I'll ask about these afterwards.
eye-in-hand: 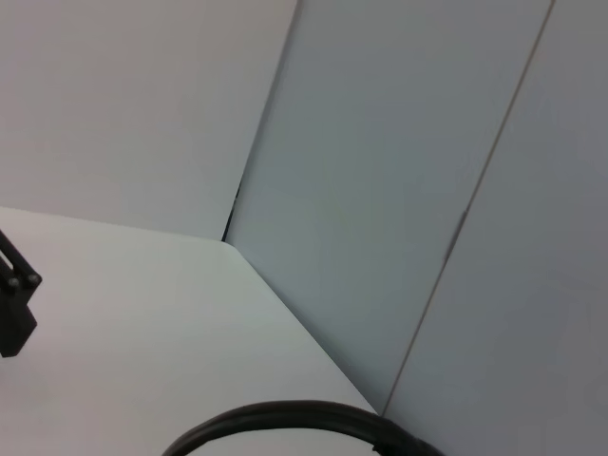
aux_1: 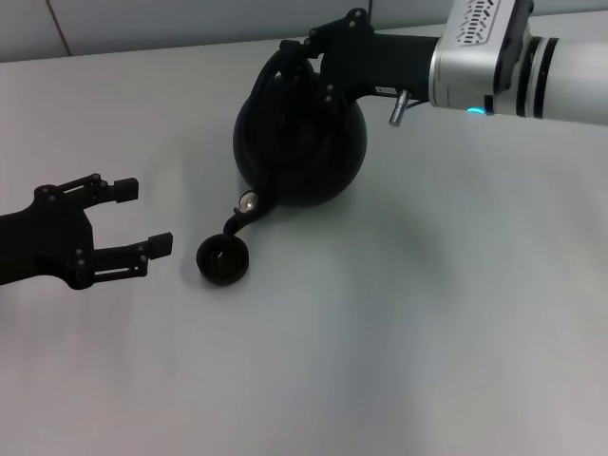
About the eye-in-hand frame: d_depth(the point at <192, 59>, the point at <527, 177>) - 266 mm
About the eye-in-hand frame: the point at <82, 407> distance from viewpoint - 405 mm
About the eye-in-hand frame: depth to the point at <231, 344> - 561 mm
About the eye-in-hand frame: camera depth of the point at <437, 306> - 508 mm
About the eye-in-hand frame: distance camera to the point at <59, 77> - 655 mm
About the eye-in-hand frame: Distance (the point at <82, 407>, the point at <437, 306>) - 295 mm
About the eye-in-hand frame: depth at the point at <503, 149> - 469 mm
